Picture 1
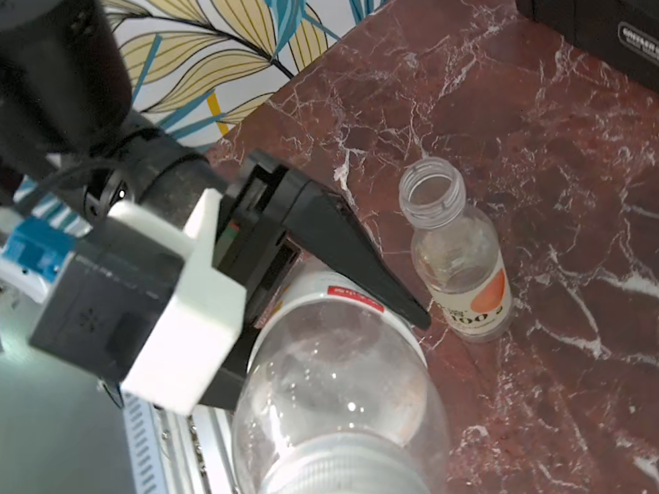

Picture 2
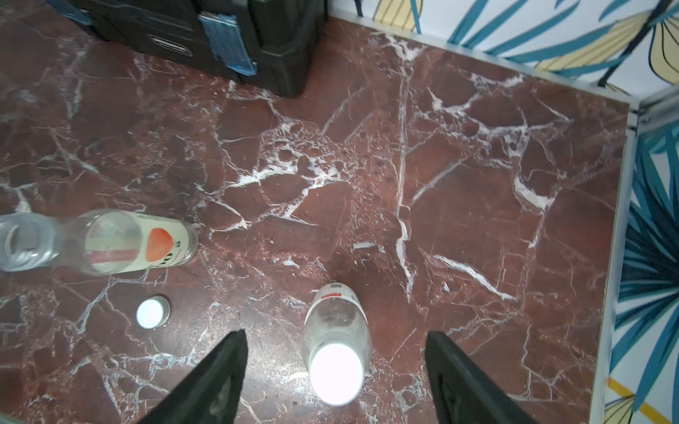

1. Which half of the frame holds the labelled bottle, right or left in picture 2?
left
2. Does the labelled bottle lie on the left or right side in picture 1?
right
